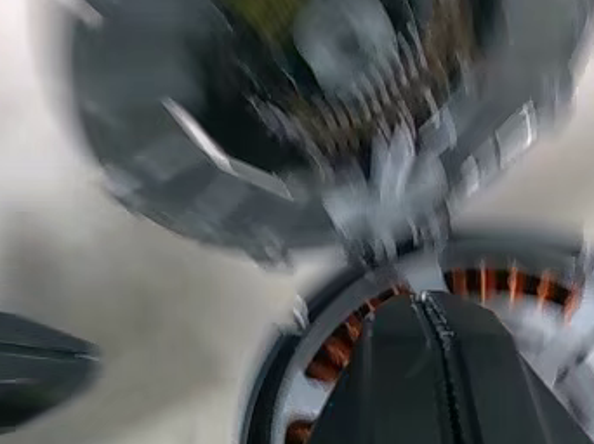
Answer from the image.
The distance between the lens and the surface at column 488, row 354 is 7 centimetres.
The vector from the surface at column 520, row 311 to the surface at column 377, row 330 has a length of 4 centimetres.
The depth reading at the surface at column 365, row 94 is 11 centimetres.
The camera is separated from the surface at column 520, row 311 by 11 centimetres.
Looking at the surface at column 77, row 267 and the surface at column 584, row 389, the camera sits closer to the surface at column 584, row 389.
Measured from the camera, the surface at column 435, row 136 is 11 centimetres away.
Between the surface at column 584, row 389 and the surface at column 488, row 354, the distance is 4 centimetres.
